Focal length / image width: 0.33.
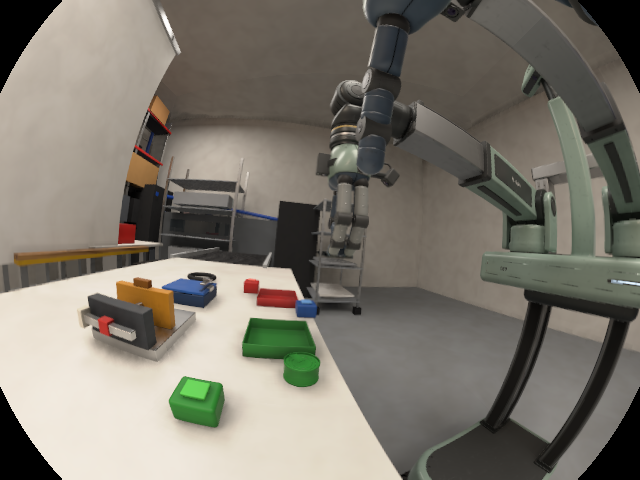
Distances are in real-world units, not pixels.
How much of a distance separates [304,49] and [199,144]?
330.7cm

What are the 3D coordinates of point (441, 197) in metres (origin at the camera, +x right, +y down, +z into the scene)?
(2.982, -1.043, 4.551)

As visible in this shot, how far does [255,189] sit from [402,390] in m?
4.432

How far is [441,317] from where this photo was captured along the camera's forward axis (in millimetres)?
2691

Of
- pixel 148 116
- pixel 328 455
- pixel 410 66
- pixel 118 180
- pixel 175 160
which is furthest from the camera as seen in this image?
pixel 175 160

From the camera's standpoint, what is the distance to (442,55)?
185.9 cm

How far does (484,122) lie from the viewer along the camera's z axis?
299.1 cm

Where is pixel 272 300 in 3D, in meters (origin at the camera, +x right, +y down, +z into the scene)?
(-0.145, 0.184, 0.618)

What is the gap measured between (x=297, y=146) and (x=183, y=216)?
295.7 cm

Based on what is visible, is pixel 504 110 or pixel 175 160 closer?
pixel 504 110

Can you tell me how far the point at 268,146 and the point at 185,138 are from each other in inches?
85.77

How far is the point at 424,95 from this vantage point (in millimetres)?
2913

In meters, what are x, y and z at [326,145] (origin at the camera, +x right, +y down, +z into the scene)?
(0.156, -2.275, 4.762)

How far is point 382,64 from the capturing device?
0.095 metres

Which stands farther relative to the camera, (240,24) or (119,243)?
(240,24)

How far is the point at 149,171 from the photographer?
117.31 inches

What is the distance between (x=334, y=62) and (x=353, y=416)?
12.479 feet

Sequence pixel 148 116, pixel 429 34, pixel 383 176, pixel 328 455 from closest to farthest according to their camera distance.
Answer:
pixel 328 455
pixel 383 176
pixel 429 34
pixel 148 116

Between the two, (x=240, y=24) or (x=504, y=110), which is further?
(x=504, y=110)

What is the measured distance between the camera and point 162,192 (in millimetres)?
3270

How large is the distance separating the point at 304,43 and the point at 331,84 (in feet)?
3.469

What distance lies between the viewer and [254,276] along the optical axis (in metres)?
1.085

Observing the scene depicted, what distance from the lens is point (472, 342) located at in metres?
1.745
